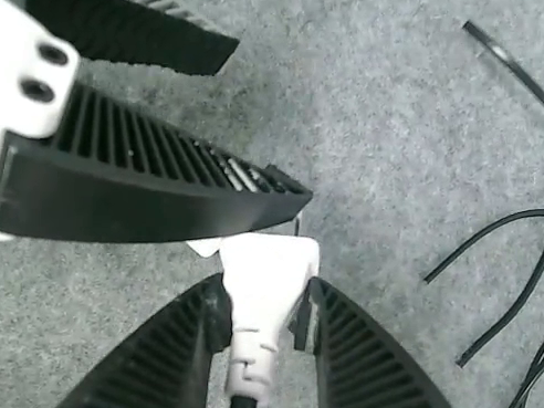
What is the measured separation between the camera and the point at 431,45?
266mm

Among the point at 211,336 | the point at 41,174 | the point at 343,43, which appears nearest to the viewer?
the point at 41,174

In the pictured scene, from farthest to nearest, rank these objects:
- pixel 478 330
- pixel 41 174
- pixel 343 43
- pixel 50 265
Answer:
pixel 478 330 > pixel 343 43 > pixel 50 265 > pixel 41 174

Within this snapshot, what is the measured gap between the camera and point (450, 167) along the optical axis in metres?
0.274

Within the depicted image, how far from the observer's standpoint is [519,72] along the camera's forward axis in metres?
0.256

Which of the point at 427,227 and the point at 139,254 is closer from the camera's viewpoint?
the point at 139,254

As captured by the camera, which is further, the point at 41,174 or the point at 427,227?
the point at 427,227

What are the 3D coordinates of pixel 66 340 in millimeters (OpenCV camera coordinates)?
(-93, 62, 233)

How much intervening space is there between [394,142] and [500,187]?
7.3 centimetres

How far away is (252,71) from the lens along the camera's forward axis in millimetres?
244

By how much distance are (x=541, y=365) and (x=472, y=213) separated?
102 mm

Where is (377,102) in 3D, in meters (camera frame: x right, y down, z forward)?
(0.056, -0.054, 0.261)

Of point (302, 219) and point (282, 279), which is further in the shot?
point (302, 219)

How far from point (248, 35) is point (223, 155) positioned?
14.7 cm

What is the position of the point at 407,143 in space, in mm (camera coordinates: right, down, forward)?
(73, -33, 267)

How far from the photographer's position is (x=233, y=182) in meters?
0.110

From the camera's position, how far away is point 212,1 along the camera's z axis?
0.237 meters

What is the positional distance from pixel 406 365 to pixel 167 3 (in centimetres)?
10.9

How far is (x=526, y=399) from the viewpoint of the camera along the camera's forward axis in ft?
0.985

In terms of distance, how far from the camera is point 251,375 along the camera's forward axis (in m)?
0.107

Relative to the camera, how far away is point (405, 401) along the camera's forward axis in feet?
0.276

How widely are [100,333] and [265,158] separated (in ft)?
0.372

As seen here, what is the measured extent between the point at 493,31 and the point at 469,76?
0.029 m
